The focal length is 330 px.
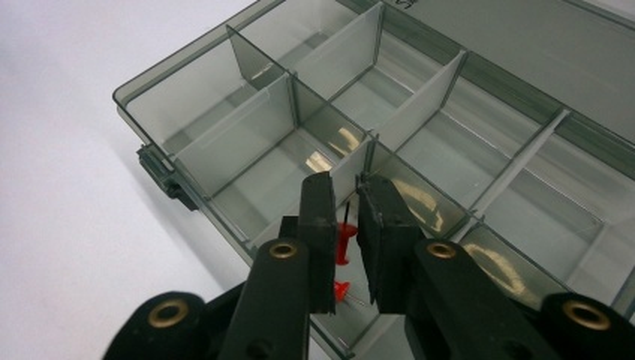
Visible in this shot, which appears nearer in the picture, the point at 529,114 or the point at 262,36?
the point at 529,114

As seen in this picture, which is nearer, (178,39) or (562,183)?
(562,183)

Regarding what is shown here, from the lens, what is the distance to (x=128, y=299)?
14.3 cm

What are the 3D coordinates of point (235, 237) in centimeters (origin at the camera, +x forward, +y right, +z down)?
(10.5, -2.6, 1.9)

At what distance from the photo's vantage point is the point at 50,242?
0.16 m

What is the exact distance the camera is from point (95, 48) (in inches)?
8.53

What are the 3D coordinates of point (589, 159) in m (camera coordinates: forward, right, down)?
(0.158, 0.133, -0.010)

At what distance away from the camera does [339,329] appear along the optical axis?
0.13m

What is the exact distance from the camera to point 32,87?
203 mm

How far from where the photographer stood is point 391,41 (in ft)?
0.60

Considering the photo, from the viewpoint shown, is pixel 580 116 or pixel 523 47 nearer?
pixel 580 116

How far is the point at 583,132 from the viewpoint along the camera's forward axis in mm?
128

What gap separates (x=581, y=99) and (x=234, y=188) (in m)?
0.19

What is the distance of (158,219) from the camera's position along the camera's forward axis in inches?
6.29

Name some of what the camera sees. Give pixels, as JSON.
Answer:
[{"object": "red pushpin", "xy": [343, 243]}]

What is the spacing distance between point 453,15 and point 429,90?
0.10m

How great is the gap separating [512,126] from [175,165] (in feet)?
0.55

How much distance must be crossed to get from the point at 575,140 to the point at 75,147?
9.73 inches
